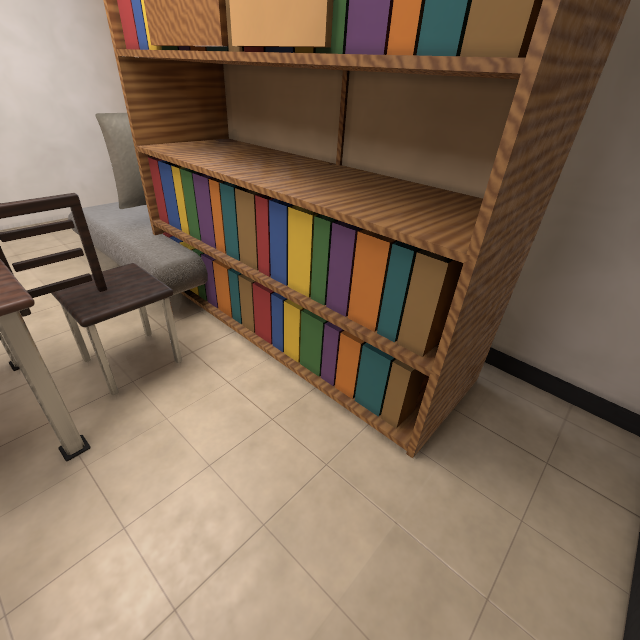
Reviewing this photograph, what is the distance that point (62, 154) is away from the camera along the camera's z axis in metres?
3.653

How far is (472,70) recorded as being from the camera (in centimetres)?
91.9

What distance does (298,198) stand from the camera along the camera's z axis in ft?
4.962

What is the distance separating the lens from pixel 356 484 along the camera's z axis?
1.527 meters

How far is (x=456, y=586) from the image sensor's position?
1237 mm

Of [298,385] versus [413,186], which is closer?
[413,186]

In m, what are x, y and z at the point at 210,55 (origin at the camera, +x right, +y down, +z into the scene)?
(-0.463, -1.119, 1.531)

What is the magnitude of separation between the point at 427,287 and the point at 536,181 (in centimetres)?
50.7

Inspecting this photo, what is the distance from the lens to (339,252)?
1.533m

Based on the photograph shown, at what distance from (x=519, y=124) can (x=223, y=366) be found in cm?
175.9

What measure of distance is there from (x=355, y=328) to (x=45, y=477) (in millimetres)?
1418

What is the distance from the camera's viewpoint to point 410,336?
1448mm

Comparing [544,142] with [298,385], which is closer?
[544,142]

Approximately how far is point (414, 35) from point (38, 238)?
3.787m

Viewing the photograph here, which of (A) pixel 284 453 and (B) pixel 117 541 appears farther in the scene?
(A) pixel 284 453

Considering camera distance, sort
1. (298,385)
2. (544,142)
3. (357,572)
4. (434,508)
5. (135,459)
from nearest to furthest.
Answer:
(544,142), (357,572), (434,508), (135,459), (298,385)

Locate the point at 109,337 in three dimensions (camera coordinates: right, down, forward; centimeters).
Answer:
(-131.0, 10.9, 225.2)

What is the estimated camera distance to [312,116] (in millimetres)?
2140

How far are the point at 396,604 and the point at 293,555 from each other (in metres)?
0.372

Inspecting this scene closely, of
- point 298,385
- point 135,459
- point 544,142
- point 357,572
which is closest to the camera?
point 544,142

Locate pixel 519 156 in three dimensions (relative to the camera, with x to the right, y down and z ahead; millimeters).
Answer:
(547, -448, 992)

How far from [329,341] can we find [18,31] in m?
3.885

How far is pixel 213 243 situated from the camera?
2.202 metres
